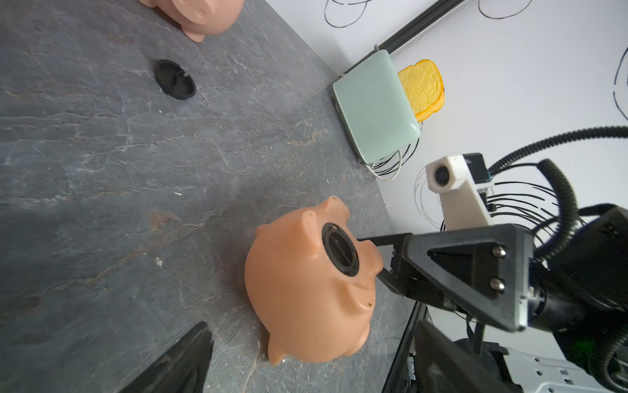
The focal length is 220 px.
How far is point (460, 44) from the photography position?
2.080 ft

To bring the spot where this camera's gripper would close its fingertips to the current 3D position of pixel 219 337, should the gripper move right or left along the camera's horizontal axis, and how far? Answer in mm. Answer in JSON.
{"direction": "left", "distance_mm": 71}

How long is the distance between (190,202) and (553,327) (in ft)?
1.052

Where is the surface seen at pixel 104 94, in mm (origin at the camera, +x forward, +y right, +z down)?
(161, -152, -72)

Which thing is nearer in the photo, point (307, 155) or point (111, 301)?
point (111, 301)

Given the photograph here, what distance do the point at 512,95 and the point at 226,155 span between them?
29.02 inches

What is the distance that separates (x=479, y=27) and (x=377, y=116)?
0.405 metres

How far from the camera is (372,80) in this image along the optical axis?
53.3 cm

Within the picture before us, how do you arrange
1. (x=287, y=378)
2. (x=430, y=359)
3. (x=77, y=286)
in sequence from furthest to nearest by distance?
(x=287, y=378) → (x=77, y=286) → (x=430, y=359)

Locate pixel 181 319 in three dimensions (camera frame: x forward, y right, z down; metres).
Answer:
(0.154, -0.091, 0.079)

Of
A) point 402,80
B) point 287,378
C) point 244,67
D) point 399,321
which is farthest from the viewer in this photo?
point 402,80

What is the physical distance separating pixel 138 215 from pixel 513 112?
80.6cm

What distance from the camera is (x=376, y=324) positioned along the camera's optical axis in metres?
0.384

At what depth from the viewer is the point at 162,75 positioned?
20.2 cm

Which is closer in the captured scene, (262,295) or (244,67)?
(262,295)

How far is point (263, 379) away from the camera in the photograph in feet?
0.611

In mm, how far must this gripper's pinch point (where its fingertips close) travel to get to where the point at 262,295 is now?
70

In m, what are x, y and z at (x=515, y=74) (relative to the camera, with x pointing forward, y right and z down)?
(0.573, 0.533, -0.304)

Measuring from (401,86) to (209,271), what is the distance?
21.26 inches

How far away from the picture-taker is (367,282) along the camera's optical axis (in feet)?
0.542

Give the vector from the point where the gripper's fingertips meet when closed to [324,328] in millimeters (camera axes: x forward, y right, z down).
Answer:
(49, 8, 29)

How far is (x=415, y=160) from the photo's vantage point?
0.695 metres

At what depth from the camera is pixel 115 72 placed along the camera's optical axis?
0.173 m

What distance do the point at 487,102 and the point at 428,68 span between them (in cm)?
23.7

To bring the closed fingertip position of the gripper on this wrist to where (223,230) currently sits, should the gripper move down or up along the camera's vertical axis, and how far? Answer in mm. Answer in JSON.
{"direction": "up", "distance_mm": 23}

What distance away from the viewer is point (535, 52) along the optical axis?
554 millimetres

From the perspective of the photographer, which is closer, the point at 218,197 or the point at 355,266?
the point at 355,266
